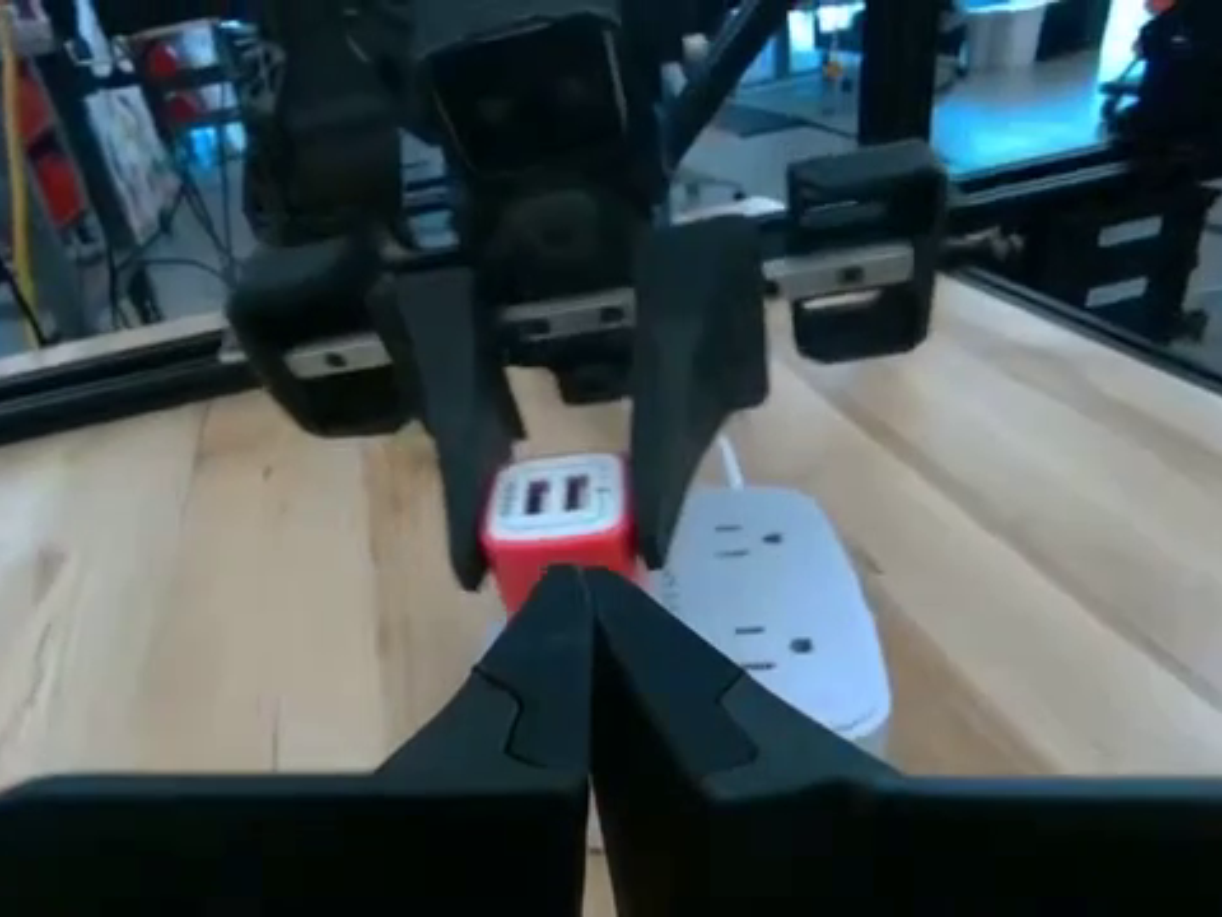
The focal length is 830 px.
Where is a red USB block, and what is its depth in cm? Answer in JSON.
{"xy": [561, 497], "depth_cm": 17.9}
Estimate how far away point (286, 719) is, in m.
0.268
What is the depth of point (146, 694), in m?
0.288
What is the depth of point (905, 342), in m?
0.226
